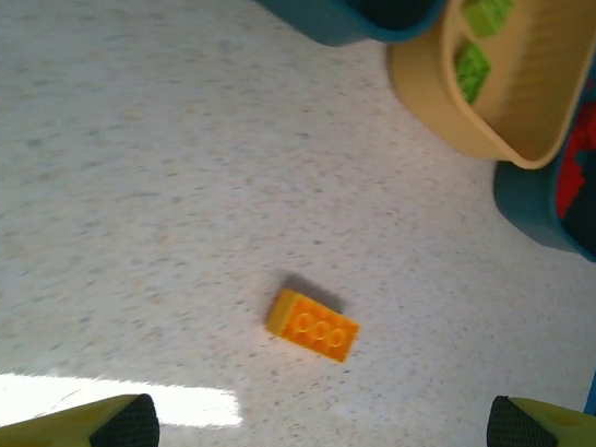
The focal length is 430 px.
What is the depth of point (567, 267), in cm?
52.1
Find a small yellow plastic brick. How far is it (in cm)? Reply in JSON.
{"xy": [298, 319], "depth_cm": 28.1}
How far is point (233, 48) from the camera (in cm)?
25.0
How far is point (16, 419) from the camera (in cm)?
21.8
